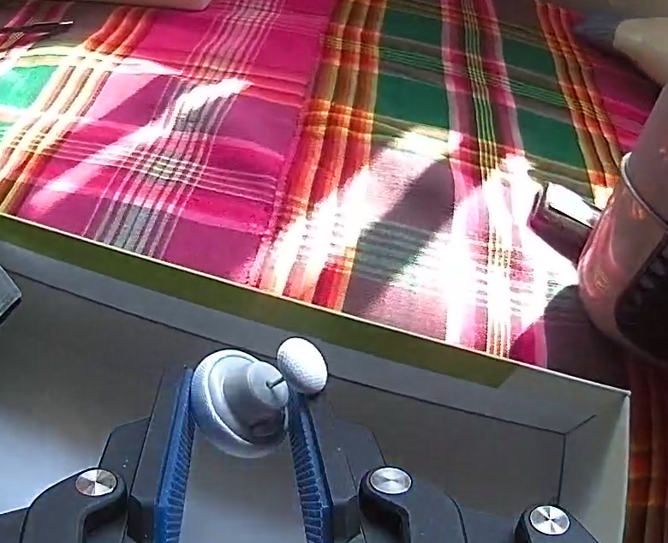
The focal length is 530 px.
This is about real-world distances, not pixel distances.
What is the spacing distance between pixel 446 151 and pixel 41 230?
169 millimetres

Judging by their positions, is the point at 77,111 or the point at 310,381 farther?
the point at 77,111

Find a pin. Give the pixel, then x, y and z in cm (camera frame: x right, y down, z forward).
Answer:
(250, 403), at (-1.7, 2.8, 10.8)

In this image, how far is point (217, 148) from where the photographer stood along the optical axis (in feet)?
0.682

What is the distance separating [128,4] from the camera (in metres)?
0.271

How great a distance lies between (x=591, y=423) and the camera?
0.143 metres

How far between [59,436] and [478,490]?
0.408 feet

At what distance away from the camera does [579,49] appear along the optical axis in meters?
0.313

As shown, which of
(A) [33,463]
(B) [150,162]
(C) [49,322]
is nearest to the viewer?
(A) [33,463]

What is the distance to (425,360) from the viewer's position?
0.451 ft

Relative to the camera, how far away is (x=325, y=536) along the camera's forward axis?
7.3cm

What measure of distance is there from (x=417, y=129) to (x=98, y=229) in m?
0.145

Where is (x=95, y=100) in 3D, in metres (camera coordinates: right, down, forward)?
(-0.108, -0.080, 0.217)

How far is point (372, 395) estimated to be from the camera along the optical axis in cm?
15.5

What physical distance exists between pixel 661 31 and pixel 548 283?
0.779ft

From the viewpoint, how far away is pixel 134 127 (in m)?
0.211

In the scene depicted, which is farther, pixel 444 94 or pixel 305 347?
pixel 444 94

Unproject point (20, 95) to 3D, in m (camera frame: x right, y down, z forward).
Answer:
(-0.151, -0.087, 0.215)
